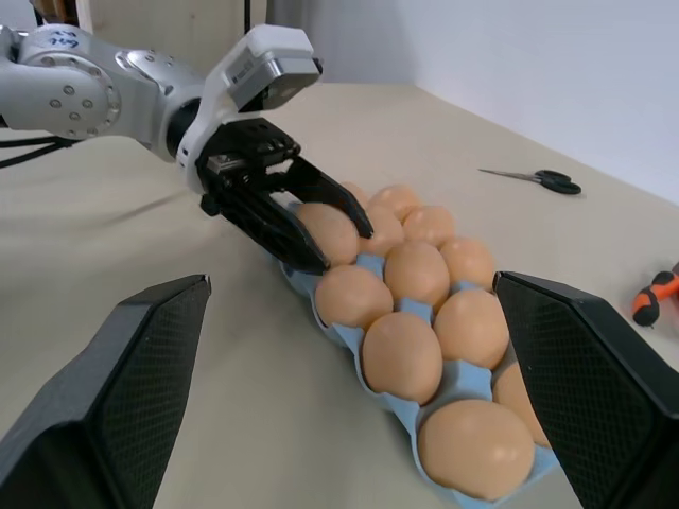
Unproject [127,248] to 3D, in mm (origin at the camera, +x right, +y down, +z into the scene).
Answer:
(-145, -4, 294)

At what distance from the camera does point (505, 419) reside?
177 millimetres

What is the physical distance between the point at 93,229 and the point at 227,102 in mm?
152

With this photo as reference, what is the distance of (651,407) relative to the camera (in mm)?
55

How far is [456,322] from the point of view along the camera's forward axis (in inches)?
8.94

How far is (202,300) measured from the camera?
97 mm

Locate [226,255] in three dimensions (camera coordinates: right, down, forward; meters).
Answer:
(-0.078, 0.001, 0.306)

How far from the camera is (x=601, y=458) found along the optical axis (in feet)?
0.212

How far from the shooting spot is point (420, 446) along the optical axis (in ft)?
0.595

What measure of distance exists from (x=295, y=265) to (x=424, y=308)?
0.078 metres

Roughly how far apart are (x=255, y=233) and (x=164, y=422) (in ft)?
0.576

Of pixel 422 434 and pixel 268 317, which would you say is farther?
pixel 268 317

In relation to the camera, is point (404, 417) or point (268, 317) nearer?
point (404, 417)

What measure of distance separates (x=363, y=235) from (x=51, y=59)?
0.667ft

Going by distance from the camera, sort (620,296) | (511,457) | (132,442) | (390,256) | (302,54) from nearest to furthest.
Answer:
(132,442), (511,457), (302,54), (390,256), (620,296)

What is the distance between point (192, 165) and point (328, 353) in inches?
5.38

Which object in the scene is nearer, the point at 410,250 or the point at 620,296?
the point at 410,250

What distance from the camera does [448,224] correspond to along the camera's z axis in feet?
1.031

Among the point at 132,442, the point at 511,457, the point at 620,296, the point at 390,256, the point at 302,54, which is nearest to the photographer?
the point at 132,442

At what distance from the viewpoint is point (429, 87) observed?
89.8 cm

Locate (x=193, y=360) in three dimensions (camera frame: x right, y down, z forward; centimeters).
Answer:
(-3.1, 2.4, 9.3)

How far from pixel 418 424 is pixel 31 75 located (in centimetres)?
26.7

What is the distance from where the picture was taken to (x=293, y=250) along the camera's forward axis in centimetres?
23.7
